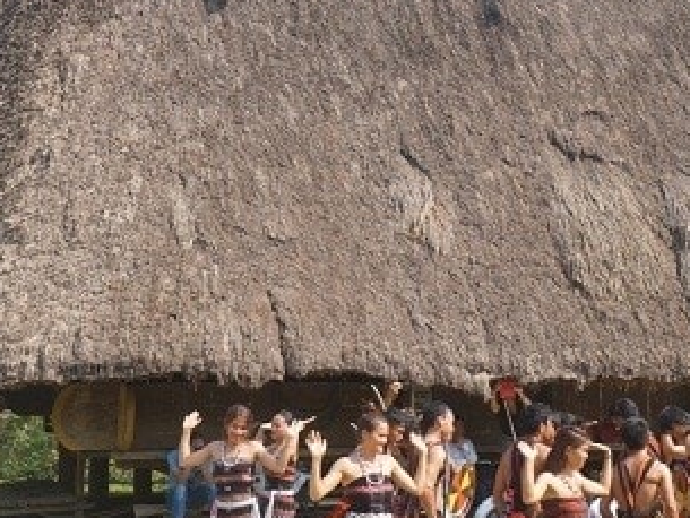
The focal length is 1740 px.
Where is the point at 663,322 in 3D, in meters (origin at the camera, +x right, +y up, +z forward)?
(2.77, -0.55, 15.00)

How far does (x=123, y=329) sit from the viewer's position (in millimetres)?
13484

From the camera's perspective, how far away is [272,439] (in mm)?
11305

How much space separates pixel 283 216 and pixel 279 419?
3985 mm

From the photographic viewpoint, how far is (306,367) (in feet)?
44.9

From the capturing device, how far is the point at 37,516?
16.6 m

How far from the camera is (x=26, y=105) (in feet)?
48.7

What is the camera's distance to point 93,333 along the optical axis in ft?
44.1

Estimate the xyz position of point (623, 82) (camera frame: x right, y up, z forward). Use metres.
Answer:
(2.70, 1.71, 16.75)

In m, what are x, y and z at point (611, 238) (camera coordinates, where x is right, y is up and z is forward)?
(2.38, 0.18, 15.42)

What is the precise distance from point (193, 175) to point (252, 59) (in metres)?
1.58

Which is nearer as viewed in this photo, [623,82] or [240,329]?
[240,329]

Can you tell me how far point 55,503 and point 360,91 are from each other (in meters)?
4.54

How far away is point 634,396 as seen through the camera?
52.2 feet

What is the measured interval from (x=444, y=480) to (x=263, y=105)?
5.21 meters

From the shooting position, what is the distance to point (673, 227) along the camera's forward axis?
15.7 m

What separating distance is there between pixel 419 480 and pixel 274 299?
4.53m

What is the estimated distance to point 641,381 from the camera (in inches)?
583

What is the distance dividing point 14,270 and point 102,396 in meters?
1.38

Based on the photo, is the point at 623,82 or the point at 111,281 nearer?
the point at 111,281
